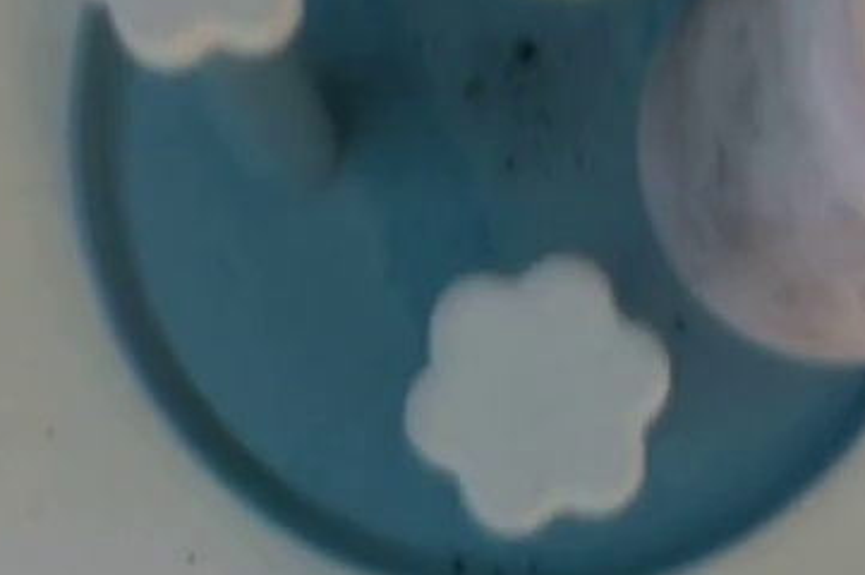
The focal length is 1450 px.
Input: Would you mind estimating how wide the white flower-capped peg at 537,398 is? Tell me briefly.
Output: About 1.2 inches.
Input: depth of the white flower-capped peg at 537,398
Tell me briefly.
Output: Looks like 7.6 inches.
